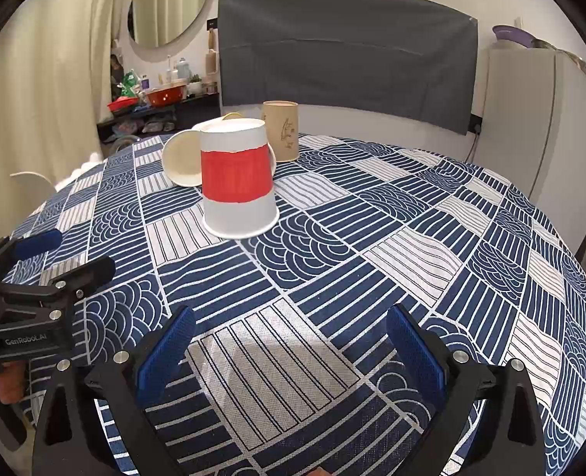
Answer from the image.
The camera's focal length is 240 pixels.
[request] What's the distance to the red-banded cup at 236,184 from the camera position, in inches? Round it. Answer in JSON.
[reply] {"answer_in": 7}
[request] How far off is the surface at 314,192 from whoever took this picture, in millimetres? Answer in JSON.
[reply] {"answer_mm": 266}
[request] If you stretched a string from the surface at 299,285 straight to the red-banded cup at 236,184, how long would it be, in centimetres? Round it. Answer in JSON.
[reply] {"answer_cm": 9}
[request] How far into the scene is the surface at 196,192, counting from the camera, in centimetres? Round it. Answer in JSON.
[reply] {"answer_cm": 26}
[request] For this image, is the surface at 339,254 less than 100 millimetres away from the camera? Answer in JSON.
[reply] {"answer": false}
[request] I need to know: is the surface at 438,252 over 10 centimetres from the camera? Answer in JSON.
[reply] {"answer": true}
